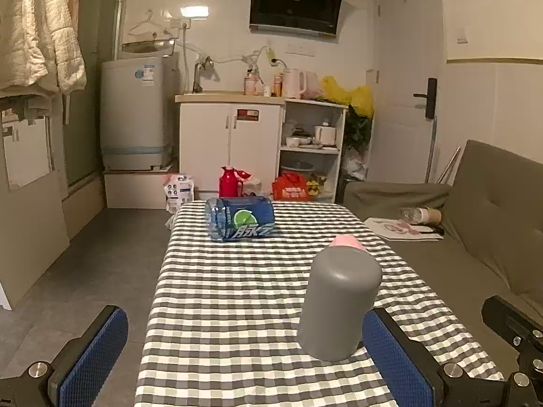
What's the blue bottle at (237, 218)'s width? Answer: My estimate is 70 mm.
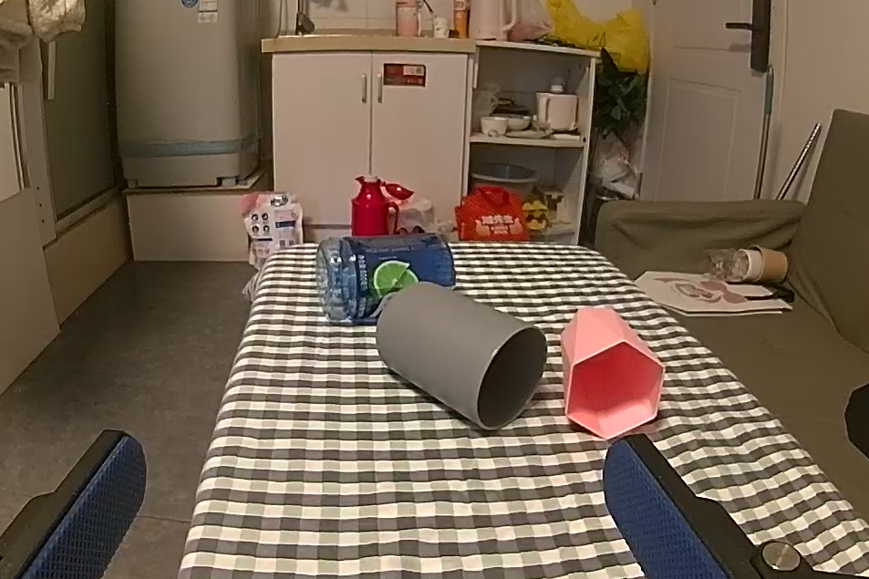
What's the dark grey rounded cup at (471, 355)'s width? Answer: My estimate is 68 mm.
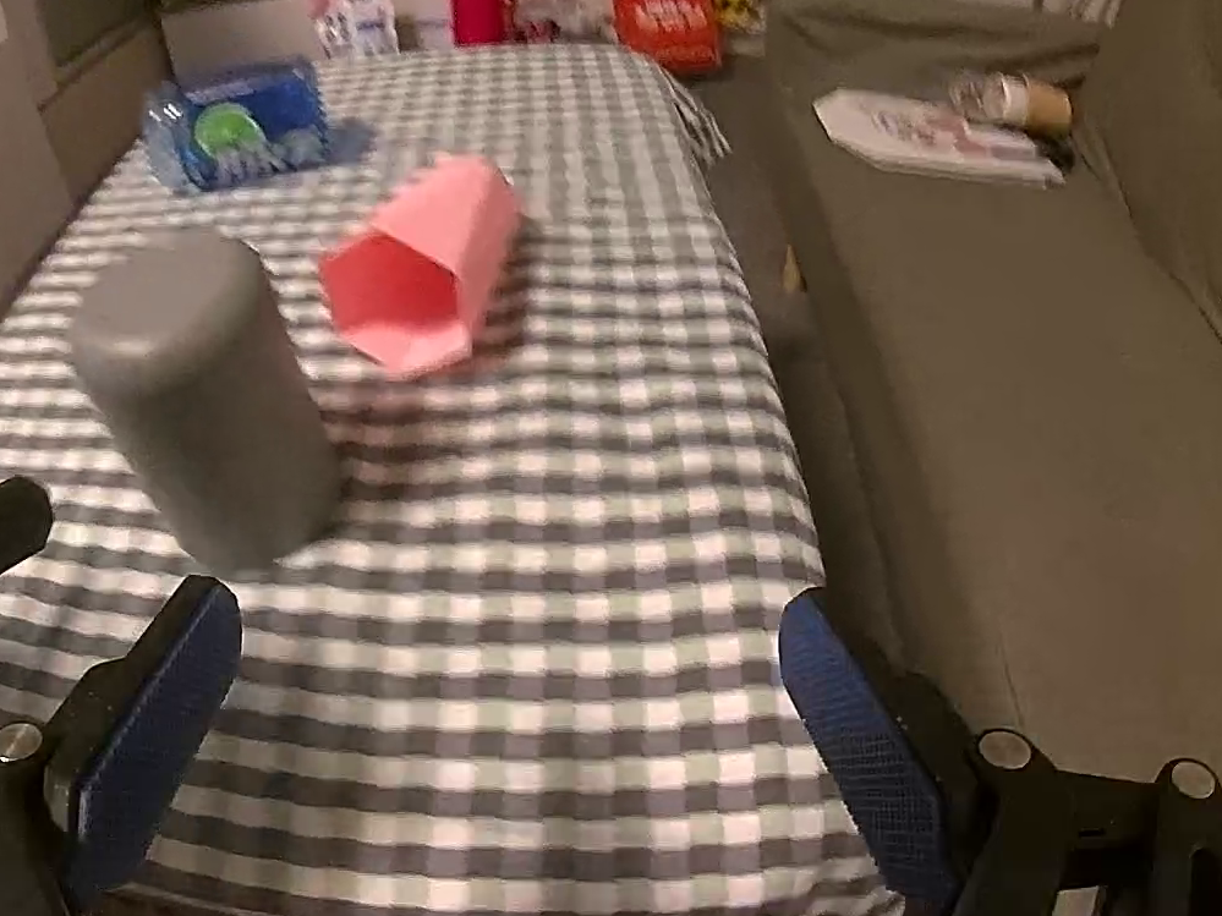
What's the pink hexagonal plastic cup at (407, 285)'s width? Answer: My estimate is 60 mm.
